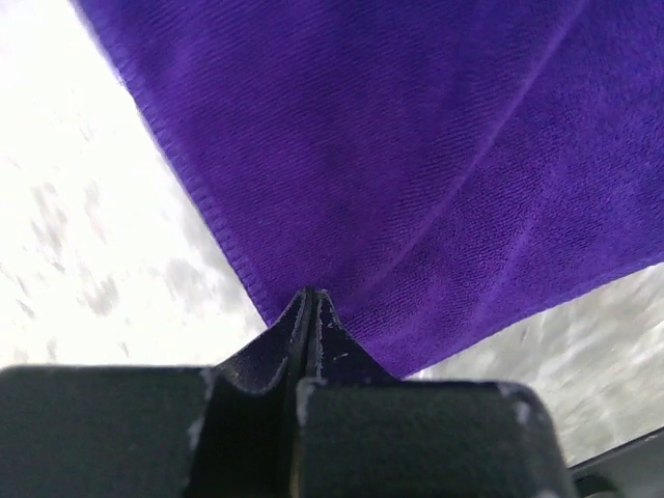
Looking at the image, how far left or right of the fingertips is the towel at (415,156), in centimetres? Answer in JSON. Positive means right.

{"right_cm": 3.2}

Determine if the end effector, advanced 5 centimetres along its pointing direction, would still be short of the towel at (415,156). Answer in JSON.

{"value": false}

